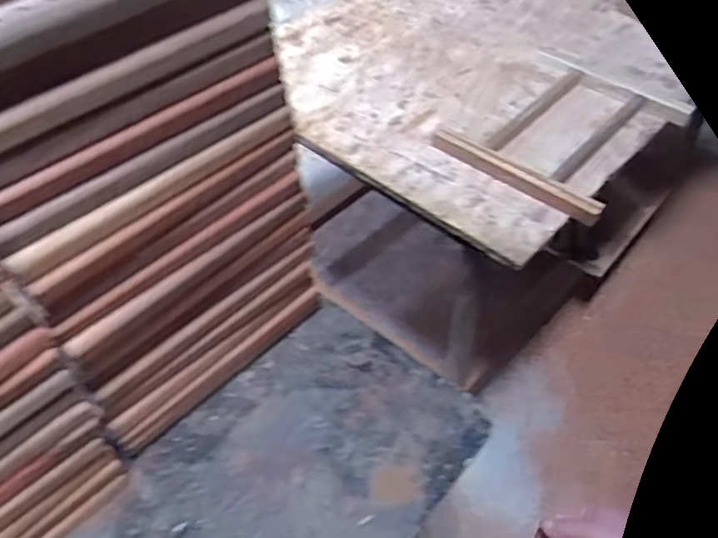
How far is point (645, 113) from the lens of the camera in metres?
1.271

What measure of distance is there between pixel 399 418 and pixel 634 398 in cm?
111.4

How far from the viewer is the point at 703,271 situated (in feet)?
6.156

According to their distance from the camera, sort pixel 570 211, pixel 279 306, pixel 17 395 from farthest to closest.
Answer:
pixel 570 211 > pixel 279 306 > pixel 17 395

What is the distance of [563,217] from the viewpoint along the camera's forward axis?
1.090 meters

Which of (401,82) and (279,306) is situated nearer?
(279,306)

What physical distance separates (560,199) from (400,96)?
431 millimetres

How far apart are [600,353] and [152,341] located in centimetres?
136.4

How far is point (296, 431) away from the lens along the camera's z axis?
83.7 cm

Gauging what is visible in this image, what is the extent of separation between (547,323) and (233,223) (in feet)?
4.048

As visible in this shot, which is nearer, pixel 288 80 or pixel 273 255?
pixel 273 255

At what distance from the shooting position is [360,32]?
1.498 meters

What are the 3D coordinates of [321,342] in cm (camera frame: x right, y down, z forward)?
(-5.3, 10.5, 92.2)

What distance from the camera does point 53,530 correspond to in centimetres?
73.3

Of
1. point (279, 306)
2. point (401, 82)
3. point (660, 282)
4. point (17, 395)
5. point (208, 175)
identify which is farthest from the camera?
point (660, 282)

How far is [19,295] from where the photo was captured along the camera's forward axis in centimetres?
56.3

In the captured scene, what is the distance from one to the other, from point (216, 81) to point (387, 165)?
55.7cm

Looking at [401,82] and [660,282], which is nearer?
[401,82]

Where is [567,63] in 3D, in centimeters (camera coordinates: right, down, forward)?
(45.0, -44.3, 138.9)

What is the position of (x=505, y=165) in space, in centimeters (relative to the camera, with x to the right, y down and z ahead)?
(26.2, -18.6, 115.6)

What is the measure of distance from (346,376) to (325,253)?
1170mm

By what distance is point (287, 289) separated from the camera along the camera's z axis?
0.882m

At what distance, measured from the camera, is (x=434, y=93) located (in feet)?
4.308
